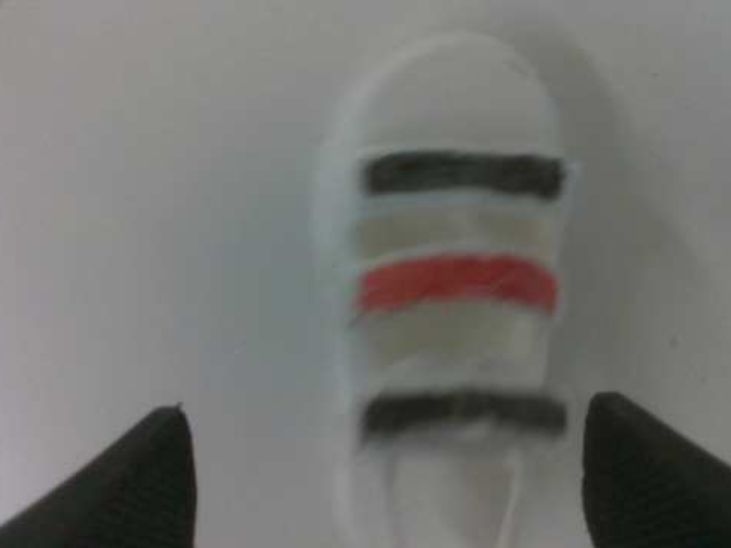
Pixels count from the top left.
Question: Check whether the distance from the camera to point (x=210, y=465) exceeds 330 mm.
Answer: Nope.

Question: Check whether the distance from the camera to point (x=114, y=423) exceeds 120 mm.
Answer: Yep.

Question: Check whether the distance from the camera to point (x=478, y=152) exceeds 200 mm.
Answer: Nope.

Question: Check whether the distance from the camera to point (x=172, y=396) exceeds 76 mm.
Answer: Yep.

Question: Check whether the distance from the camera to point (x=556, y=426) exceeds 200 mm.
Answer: Nope.

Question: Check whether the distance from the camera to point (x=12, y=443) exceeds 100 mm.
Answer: Yep.

